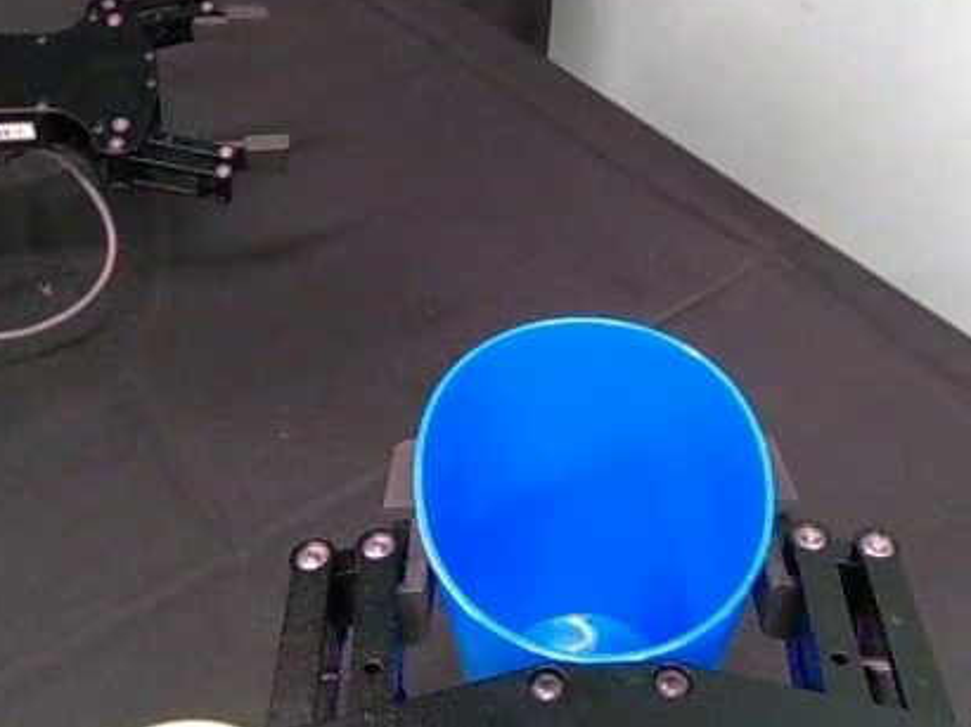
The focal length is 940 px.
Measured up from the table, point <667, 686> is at 20.2 cm.
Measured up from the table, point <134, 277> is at 0.0 cm.
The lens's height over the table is 30.8 cm.
